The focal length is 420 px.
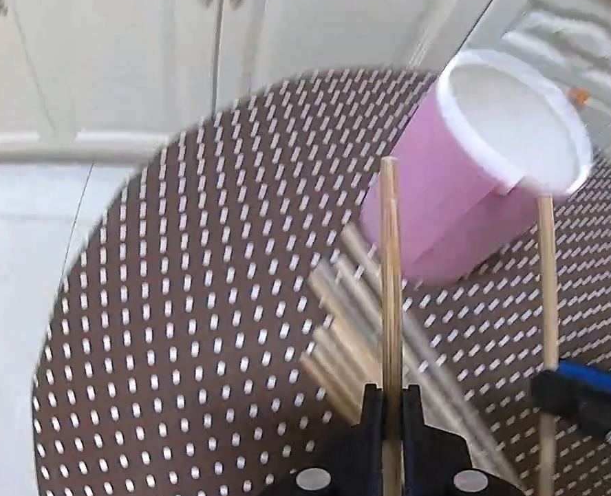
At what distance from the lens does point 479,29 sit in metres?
0.575

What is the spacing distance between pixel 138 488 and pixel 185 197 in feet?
0.507

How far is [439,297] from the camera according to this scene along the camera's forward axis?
0.235 meters

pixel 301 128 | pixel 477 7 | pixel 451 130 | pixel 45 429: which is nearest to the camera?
pixel 451 130

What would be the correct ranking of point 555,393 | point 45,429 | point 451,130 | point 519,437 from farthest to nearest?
1. point 519,437
2. point 45,429
3. point 451,130
4. point 555,393

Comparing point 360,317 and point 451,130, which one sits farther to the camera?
point 360,317

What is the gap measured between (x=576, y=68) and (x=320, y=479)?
0.796m

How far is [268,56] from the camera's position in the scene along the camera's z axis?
678 mm

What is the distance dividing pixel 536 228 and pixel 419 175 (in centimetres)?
15.5

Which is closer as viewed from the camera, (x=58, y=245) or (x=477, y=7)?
(x=477, y=7)

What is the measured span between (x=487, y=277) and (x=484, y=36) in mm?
530

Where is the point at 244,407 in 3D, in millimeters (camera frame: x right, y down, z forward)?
(-32, 75, 193)

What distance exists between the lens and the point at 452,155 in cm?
14.7

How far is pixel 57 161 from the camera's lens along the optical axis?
0.961 meters

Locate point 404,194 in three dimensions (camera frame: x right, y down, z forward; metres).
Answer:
(0.043, -0.024, 0.184)

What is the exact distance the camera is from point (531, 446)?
0.203 meters

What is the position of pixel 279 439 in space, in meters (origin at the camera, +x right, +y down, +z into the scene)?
(-0.016, 0.091, 0.189)

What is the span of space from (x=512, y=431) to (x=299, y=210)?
17.9 centimetres

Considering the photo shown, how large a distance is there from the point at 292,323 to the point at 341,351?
29mm

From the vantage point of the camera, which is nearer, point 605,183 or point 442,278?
point 442,278

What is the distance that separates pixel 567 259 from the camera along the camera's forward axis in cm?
26.6

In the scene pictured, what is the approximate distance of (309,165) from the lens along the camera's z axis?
0.257 metres

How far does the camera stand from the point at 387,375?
11.9 cm
